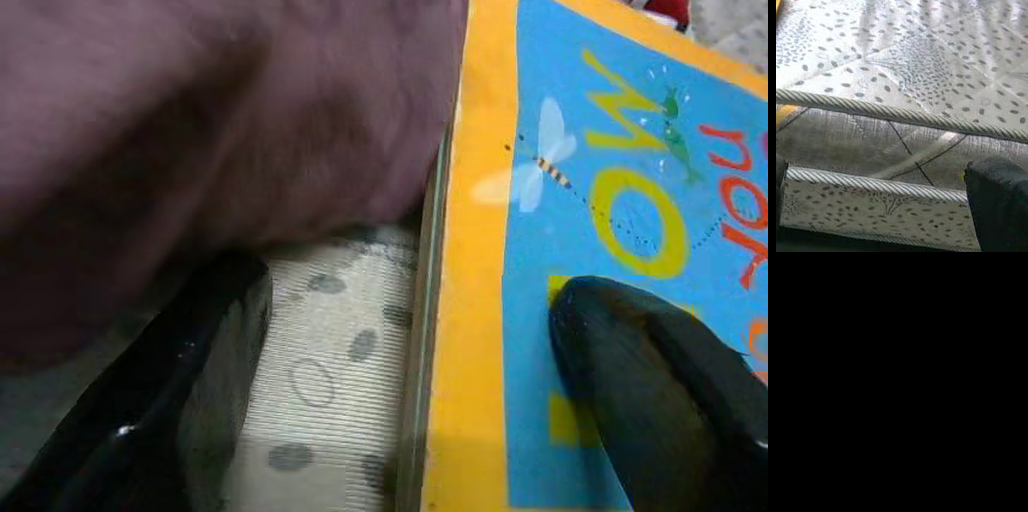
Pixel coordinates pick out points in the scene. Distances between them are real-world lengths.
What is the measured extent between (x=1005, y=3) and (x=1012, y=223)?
18.48 inches

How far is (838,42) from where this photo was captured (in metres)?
0.34

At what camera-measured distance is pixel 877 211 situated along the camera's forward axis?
0.36m

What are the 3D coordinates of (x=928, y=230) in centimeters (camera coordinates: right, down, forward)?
(3.1, 12.3, 39.4)

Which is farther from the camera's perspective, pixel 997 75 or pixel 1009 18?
pixel 1009 18

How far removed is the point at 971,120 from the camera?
327 millimetres

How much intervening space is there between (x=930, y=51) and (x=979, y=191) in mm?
297

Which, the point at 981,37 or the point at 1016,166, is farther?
the point at 981,37

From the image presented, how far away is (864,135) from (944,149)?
0.242 ft

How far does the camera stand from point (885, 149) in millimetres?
302

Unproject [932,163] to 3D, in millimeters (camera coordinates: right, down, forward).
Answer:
(27, 36, 316)

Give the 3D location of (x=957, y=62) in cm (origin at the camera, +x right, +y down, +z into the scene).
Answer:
(5.7, -6.7, 37.8)

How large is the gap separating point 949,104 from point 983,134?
0.04 m

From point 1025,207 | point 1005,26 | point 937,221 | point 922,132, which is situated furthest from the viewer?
point 1005,26

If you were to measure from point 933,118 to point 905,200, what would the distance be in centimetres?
9.1

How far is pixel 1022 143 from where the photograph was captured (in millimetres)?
332

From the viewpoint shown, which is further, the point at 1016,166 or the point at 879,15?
the point at 879,15

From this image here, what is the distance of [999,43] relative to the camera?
1.386 ft

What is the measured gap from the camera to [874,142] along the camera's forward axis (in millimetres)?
298

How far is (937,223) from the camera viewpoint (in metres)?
0.38

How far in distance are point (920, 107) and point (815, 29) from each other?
0.14 meters

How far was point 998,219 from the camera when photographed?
84 mm

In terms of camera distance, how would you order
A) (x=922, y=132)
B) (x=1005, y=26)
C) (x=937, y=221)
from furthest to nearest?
1. (x=1005, y=26)
2. (x=937, y=221)
3. (x=922, y=132)
